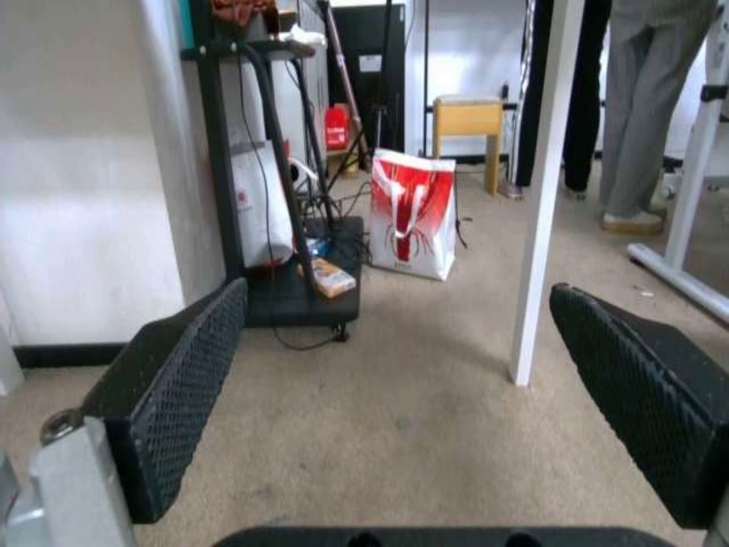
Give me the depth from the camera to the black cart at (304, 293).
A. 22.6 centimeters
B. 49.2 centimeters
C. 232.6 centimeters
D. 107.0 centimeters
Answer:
D
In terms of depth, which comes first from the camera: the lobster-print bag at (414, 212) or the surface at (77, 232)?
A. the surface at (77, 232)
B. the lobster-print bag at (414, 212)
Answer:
A
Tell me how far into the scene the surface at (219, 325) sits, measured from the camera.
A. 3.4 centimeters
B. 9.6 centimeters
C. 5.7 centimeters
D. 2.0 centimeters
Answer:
B
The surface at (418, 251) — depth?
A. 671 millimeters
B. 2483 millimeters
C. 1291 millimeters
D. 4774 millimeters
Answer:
C
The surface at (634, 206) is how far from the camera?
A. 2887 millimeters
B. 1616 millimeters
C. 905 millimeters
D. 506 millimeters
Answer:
B
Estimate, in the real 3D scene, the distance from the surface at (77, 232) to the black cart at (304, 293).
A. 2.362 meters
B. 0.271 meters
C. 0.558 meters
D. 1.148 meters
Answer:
C
